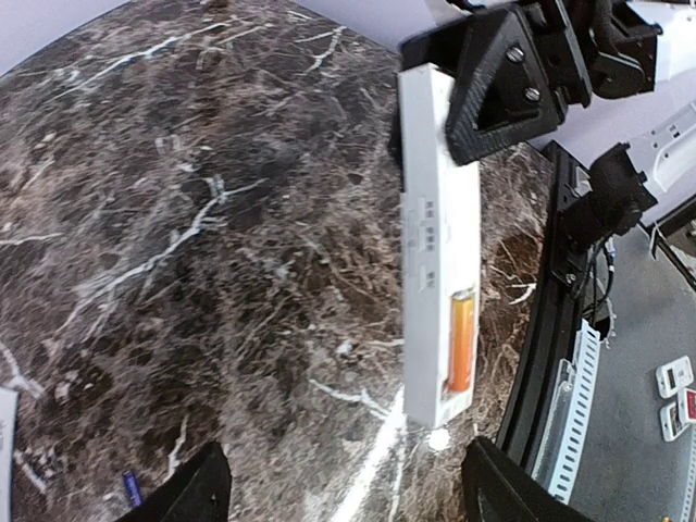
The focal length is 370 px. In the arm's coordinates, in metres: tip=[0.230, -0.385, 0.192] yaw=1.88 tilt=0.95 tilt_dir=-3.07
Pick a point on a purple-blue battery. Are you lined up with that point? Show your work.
Purple-blue battery: pixel (128, 477)
Where the gripper would land if lowered straight down: (267, 450)
Gap right in the picture ≈ -0.099 m
Gap up in the picture ≈ -0.031 m
Picture right, in the arm's axes = (cos(yaw), sin(yaw)) = (cos(1.88), sin(1.88)) = (-0.304, 0.953)
Picture up, in the arm's axes = (-sin(yaw), cos(yaw)) = (-0.953, -0.304)
Move = gap right × picture right + gap up × picture up = -0.099 × (-0.304, 0.953) + (-0.031) × (-0.953, -0.304) = (0.060, -0.085) m
Goal = tip + move = (0.230, -0.385) + (0.060, -0.085) = (0.290, -0.470) m
Length of the move = √(0.060² + (-0.085)²) = 0.104 m
Lined up (within 0.02 m)? 0.104 ≥ 0.02, so no
